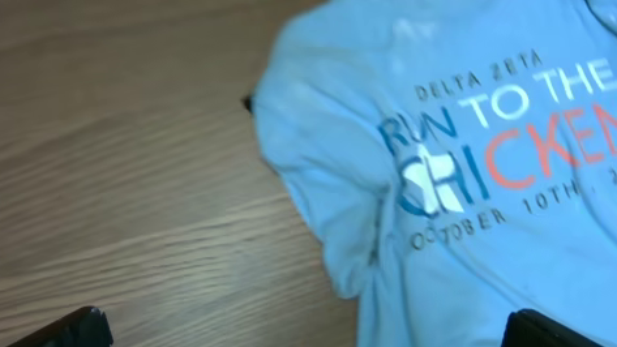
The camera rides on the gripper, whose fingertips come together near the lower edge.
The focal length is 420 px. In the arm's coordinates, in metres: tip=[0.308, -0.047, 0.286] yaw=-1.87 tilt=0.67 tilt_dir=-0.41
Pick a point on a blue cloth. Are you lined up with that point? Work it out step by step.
Blue cloth: at (489, 107)
Going straight down, the gripper lands at: (277, 290)
Offset right in the picture ≈ 0.207 m
Offset up in the picture ≈ 0.178 m
Picture right, in the arm's axes = (cos(yaw), sin(yaw)) = (cos(-1.87), sin(-1.87)) = (-0.295, -0.956)
Picture up, in the arm's axes = (-sin(yaw), cos(yaw)) = (0.956, -0.295)
Move = offset right × picture right + offset up × picture up = 0.207 × (-0.295, -0.956) + 0.178 × (0.956, -0.295) = (0.109, -0.250) m
New position = tip + move = (0.308, -0.047) + (0.109, -0.250) = (0.417, -0.297) m
Length of the move = √(0.109² + (-0.250)²) = 0.273 m
Lined up (within 0.02 m)? 0.273 ≥ 0.02, so no
